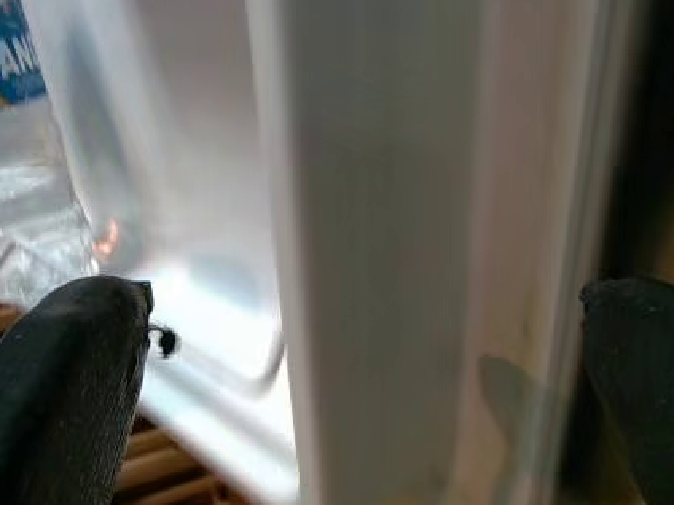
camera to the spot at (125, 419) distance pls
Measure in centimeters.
Approximately 9.2 centimeters.
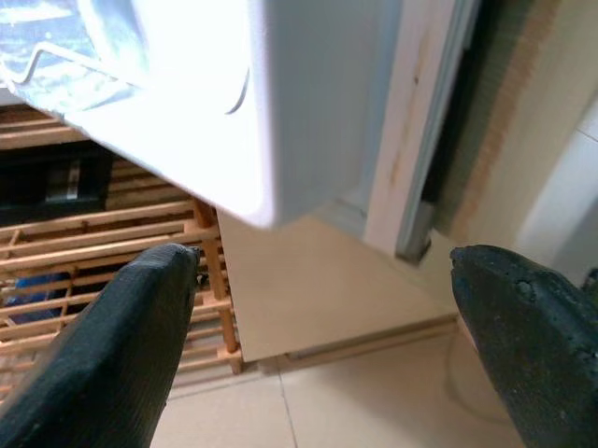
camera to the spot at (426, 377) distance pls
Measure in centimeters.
Approximately 84.7 centimeters.
